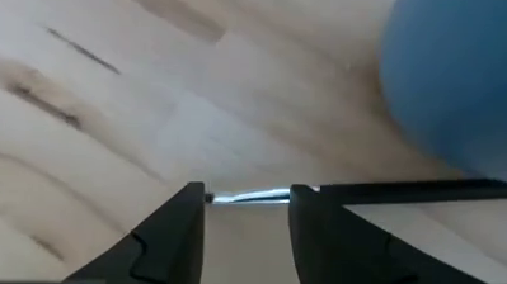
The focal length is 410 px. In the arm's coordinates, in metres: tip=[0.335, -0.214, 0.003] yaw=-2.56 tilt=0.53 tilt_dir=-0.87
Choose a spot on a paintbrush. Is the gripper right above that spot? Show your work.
Paintbrush: pixel (399, 192)
Going straight down, the gripper lands at: (247, 199)
Gap right in the image ~ 0.044 m
Gap up in the image ~ 0.002 m
Image right, in the arm's axes = (cos(yaw), sin(yaw)) = (cos(-2.56), sin(-2.56)) = (-0.836, -0.549)
Image up, in the arm's axes = (-sin(yaw), cos(yaw)) = (0.549, -0.836)
Move = gap right * image right + gap up * image up = 0.044 * (-0.836, -0.549) + 0.002 * (0.549, -0.836) = (-0.036, -0.026) m
Target = tip + move = (0.335, -0.214) + (-0.036, -0.026) = (0.299, -0.240) m
Length of the move = sqrt((-0.036)**2 + (-0.026)**2) = 0.044 m
Lined up (within 0.02 m)? 0.044 >= 0.02, so no
